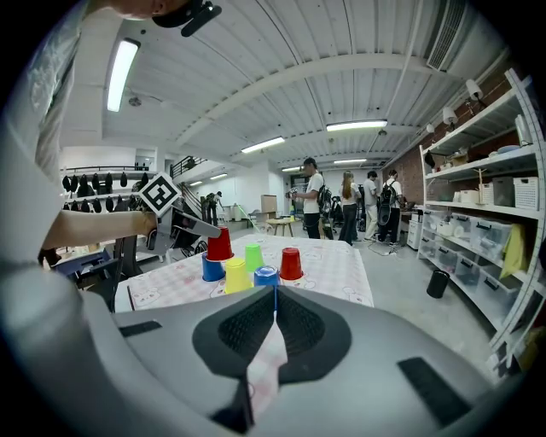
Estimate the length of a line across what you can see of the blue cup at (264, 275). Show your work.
Physical size ≈ 4.6 cm
Edges: (254, 276), (278, 275)
Size in pixels = sqrt((278 - 254)^2 + (276 - 275)^2) = 24 px
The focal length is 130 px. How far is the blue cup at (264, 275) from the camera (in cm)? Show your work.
Distance = focal length * physical size / size in pixels = 130 * 4.6 / 24 = 24.9 cm
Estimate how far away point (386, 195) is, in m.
2.285
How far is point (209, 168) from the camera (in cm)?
455.4
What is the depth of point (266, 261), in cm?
46.5
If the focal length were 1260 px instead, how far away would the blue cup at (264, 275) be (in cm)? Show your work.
Distance = focal length * physical size / size in pixels = 1260 * 4.6 / 24 = 241.5 cm
